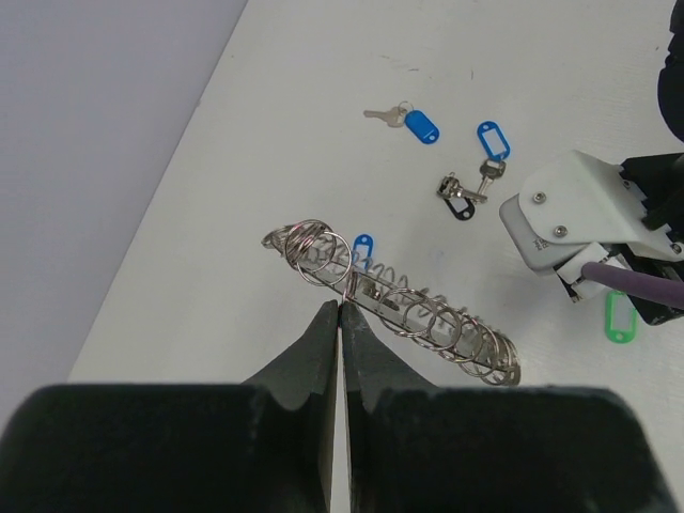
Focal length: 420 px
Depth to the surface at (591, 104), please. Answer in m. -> Roughly 0.415 m from the viewpoint.
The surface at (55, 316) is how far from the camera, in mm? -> The camera is 517 mm from the surface at (55, 316).
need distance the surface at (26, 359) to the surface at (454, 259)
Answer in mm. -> About 521 mm apart.
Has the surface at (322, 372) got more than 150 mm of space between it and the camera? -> No.
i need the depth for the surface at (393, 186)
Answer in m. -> 0.465 m or so.
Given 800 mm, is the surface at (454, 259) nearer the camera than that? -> Yes.
